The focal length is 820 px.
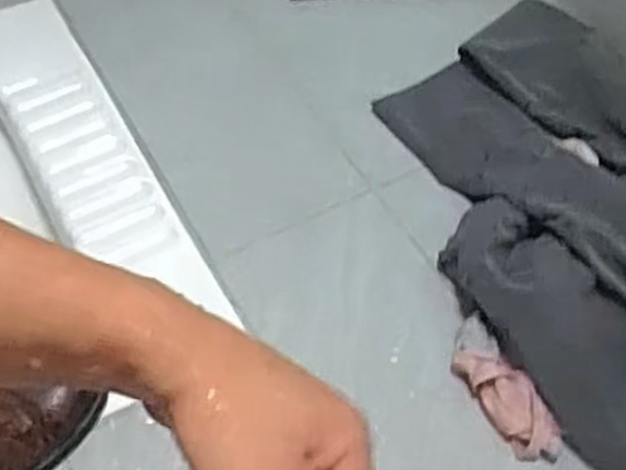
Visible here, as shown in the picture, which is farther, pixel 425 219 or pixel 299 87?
pixel 299 87

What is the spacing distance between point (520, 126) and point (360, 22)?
0.853 feet

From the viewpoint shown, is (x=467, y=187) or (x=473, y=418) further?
(x=467, y=187)

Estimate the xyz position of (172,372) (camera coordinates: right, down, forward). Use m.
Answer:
(-0.054, 0.052, 0.324)

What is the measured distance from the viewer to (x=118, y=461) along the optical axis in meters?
0.729

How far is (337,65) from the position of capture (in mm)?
1025

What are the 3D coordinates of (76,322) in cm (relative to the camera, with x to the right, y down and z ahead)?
(-9.1, 3.3, 31.8)

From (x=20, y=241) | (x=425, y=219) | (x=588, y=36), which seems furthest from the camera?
(x=588, y=36)

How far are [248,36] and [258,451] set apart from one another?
2.729ft

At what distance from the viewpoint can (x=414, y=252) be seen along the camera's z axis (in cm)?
86.9

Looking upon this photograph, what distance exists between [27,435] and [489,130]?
0.583m

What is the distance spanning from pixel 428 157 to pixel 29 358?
2.207 ft

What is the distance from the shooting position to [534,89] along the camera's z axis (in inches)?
38.55

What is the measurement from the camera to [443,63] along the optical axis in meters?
1.021

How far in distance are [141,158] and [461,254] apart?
366 mm

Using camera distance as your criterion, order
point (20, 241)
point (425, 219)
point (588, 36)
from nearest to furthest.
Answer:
point (20, 241)
point (425, 219)
point (588, 36)

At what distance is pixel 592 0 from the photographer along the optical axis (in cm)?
118.9

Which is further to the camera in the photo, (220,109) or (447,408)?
(220,109)

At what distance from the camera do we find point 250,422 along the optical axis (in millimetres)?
328

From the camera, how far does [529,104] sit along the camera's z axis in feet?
3.191

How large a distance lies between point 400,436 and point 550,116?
0.422 meters

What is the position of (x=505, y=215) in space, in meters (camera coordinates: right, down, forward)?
(0.196, -0.021, 0.845)

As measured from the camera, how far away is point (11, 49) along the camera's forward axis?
100.1 centimetres
